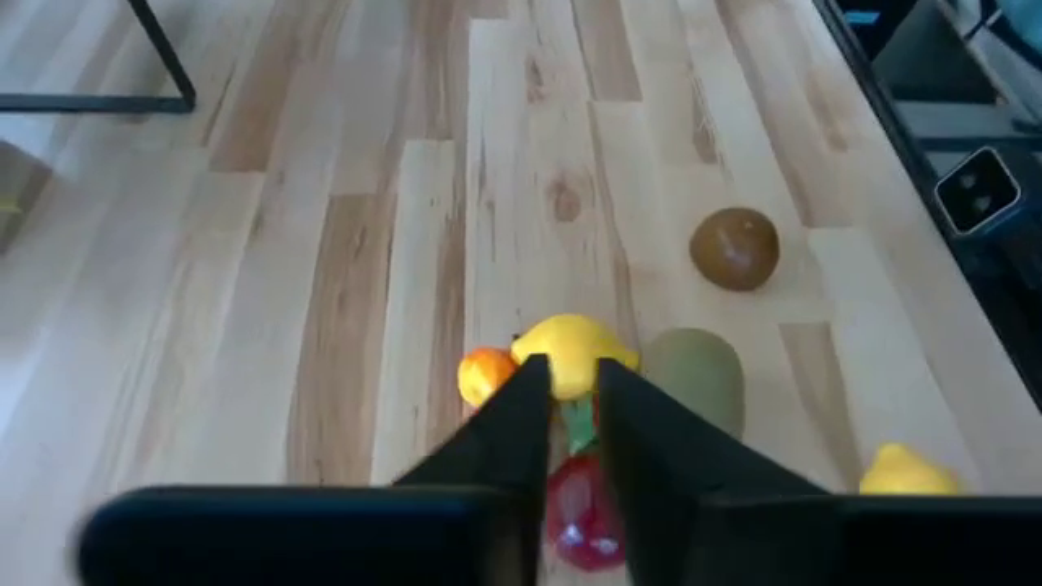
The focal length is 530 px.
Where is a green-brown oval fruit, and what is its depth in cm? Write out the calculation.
Pixel: (689, 358)
Edges: (654, 341), (743, 397)
Size in pixels = sqrt((743 - 654)^2 + (397 - 341)^2) = 105 px
True size ≈ 4.7 cm
Depth = focal length * true size / size in pixels = 530 * 4.7 / 105 = 23.7 cm
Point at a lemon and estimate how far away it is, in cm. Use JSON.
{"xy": [902, 472], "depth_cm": 23.4}
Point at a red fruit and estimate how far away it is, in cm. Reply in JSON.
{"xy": [583, 529], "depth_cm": 20.9}
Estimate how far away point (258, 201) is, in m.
0.333
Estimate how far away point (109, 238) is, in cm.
31.2
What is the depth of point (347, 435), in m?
0.260
